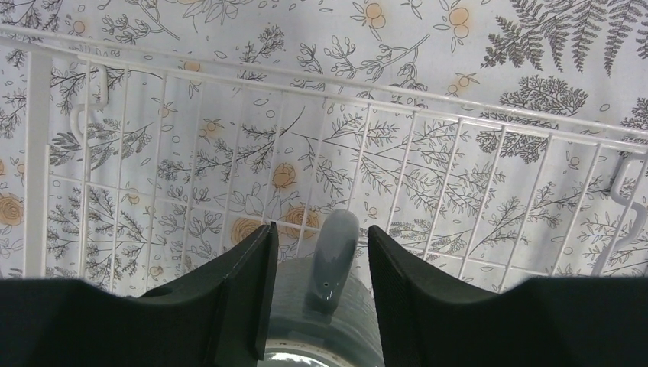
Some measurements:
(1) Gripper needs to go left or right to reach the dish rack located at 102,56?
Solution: left
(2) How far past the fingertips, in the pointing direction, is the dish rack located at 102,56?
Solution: 13.0 centimeters
